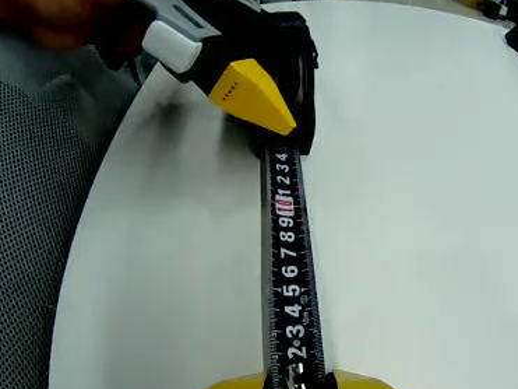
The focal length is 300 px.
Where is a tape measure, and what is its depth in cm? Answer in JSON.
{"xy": [296, 365], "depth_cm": 11.5}
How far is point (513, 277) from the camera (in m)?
0.142
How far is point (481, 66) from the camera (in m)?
0.277
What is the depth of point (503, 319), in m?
0.130
